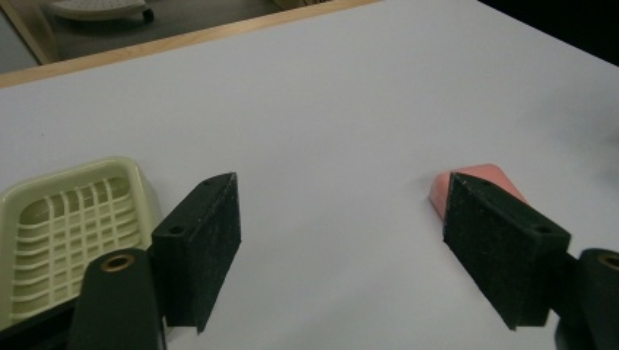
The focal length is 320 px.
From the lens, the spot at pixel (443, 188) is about 22.3 cm away.
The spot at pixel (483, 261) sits 8.1 cm from the camera.
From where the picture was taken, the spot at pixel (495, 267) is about 7.7 cm away.
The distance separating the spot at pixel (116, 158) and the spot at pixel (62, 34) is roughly 191.5 cm.
